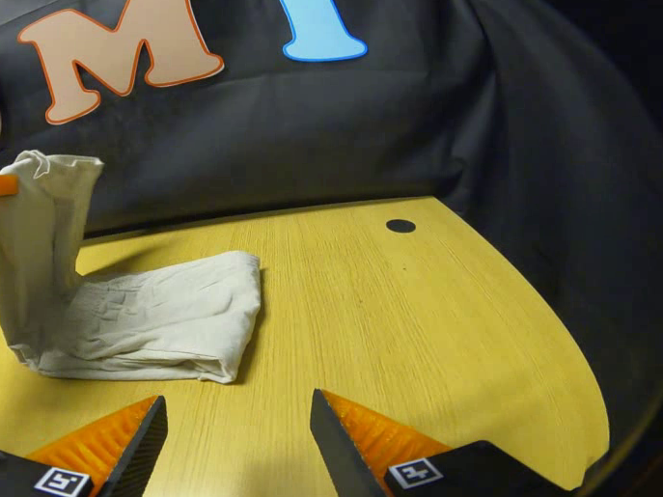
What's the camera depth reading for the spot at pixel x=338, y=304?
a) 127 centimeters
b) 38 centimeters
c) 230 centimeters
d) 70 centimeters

b) 38 centimeters

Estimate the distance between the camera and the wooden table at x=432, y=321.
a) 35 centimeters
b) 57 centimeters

a) 35 centimeters

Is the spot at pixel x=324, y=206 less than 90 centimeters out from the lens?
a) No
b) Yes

b) Yes

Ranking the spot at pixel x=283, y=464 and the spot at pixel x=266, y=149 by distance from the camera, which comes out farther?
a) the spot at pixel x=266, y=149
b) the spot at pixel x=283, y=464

a) the spot at pixel x=266, y=149

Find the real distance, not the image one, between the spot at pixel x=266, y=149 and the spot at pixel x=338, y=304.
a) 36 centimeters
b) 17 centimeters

a) 36 centimeters

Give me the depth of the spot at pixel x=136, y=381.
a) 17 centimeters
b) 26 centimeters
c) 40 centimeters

b) 26 centimeters

